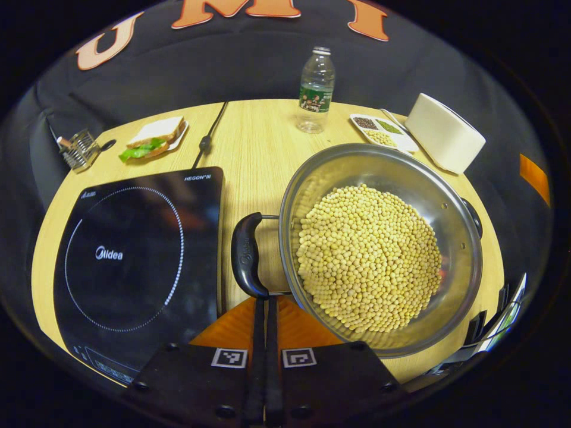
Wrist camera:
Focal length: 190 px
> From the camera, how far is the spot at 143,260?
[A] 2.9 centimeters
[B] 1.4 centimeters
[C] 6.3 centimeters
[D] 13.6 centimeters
[D] 13.6 centimeters
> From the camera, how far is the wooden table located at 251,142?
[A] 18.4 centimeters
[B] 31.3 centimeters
[B] 31.3 centimeters
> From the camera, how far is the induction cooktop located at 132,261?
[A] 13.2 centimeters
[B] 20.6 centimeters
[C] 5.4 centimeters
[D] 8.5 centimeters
[A] 13.2 centimeters
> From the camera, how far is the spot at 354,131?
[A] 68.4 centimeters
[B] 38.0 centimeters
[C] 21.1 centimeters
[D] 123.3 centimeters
[B] 38.0 centimeters
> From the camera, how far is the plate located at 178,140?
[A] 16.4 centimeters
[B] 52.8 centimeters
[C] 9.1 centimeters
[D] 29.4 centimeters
[D] 29.4 centimeters
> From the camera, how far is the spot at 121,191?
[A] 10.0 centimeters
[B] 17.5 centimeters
[B] 17.5 centimeters
